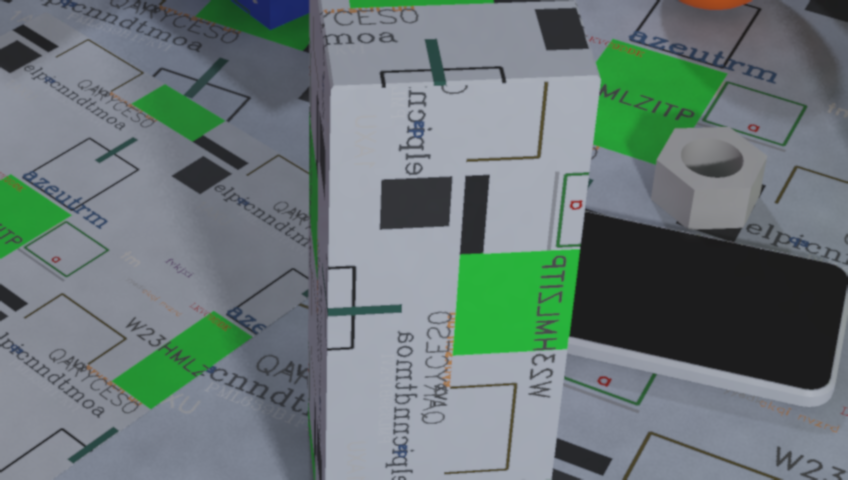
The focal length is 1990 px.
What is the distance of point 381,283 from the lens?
56.1cm

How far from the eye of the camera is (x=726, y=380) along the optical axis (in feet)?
2.330

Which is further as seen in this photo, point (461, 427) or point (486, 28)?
point (461, 427)

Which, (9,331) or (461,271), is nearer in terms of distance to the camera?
(461,271)

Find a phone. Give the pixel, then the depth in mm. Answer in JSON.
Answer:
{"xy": [708, 310], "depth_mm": 734}

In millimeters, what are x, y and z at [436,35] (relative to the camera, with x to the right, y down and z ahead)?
(3, -55, 533)

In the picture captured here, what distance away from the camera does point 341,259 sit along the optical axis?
553 millimetres

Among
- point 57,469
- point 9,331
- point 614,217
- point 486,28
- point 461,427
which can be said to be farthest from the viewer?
point 614,217

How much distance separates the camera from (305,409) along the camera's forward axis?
0.699 metres

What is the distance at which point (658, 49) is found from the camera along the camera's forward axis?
0.872m

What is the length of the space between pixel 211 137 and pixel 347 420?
0.802 feet

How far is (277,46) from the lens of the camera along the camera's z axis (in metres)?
0.862

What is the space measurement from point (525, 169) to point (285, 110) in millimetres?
302

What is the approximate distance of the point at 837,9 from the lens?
901mm

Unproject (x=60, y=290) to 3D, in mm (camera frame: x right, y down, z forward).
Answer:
(-135, 19, 739)

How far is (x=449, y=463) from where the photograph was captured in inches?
24.17

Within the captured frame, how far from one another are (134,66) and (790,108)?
0.914 feet

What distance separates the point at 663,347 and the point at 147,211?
0.208 meters
